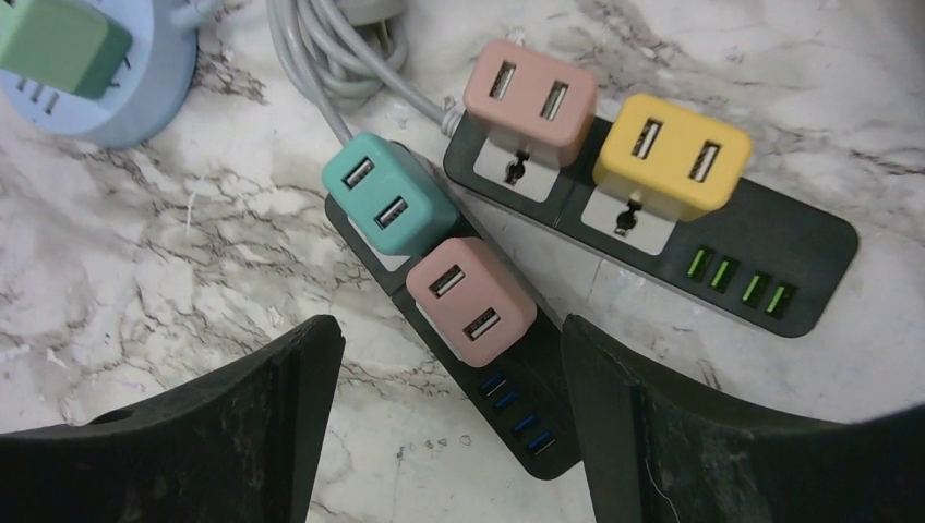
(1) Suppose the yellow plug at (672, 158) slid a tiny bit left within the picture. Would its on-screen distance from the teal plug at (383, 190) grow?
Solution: No.
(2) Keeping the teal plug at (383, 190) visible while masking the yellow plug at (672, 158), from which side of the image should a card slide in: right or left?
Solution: Right.
